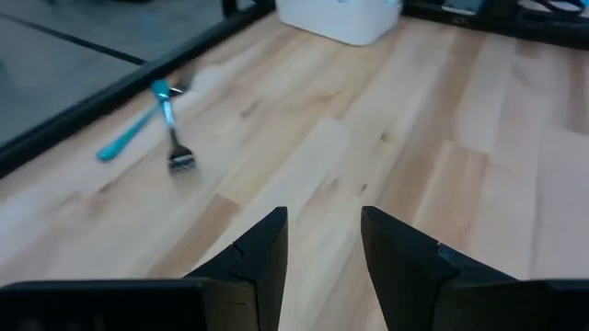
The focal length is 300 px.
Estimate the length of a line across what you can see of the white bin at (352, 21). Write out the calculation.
Real span ≈ 18.5 cm
Edges: (284, 22), (396, 22)
Apparent span = 396 - 284 = 112 px
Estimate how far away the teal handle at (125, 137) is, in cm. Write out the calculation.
Real span ≈ 7.4 cm
Edges: (99, 160), (150, 118)
Apparent span = √((150 - 99)² + (160 - 118)²) = 66 px
Depth = focal length × real span / apparent span = 300 × 7.4 / 66 = 33.6 cm
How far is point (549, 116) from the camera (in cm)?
34.0
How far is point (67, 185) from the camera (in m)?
0.29
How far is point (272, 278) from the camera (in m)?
0.08
